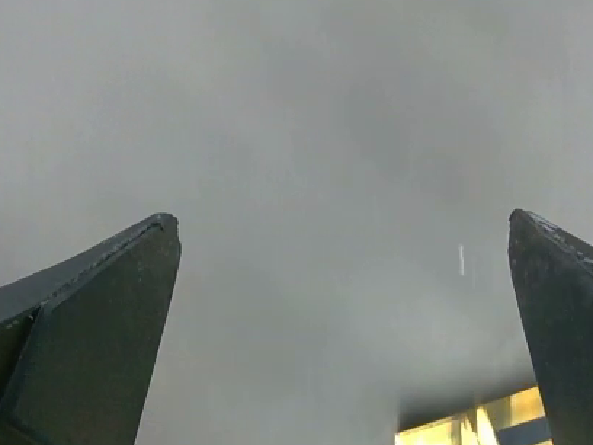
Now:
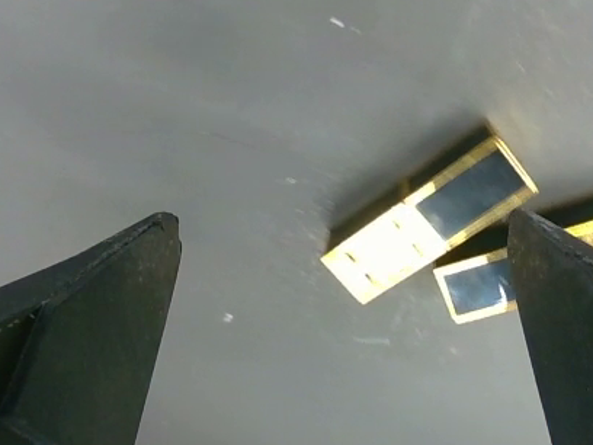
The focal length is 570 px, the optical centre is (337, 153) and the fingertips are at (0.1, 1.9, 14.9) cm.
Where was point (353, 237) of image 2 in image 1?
[421, 428]
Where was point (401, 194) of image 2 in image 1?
[474, 403]
